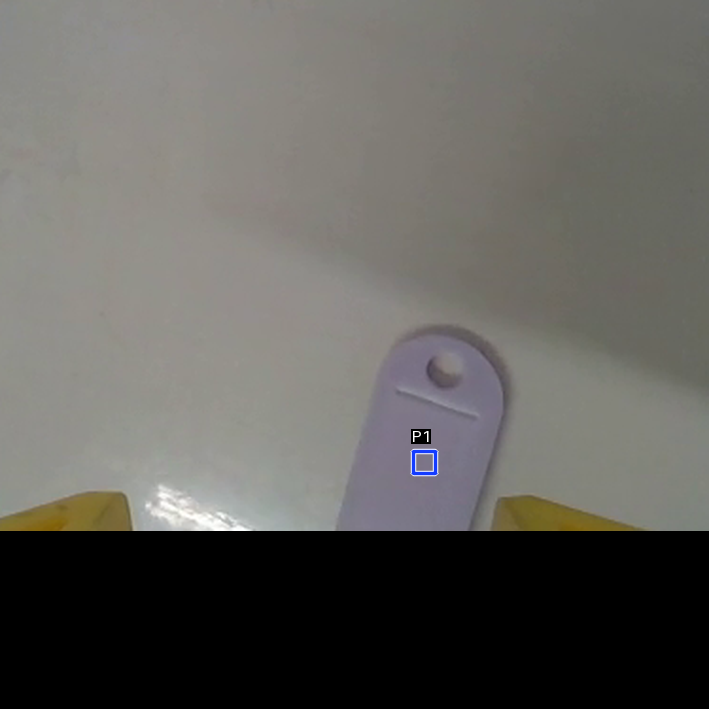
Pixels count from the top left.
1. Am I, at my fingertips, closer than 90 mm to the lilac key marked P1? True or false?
True.
